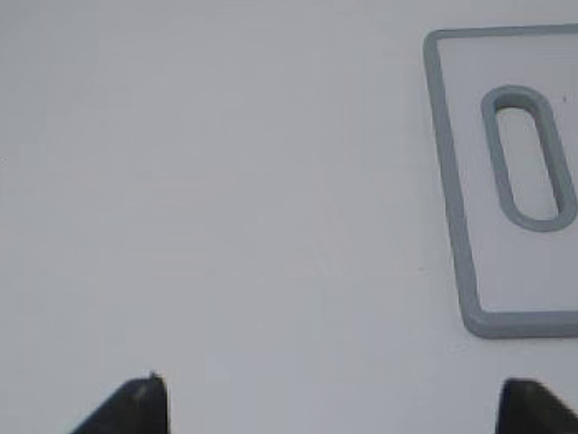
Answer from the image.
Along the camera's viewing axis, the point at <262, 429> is 36 centimeters out.
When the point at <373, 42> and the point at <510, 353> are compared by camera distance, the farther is the point at <373, 42>.
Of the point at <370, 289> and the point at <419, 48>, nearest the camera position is the point at <370, 289>.
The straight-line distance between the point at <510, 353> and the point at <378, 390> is 7 centimeters.
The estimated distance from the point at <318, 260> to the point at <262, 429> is 10 centimeters.
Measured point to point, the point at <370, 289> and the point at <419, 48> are 19 centimeters apart.
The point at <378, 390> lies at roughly 37 centimeters from the camera.
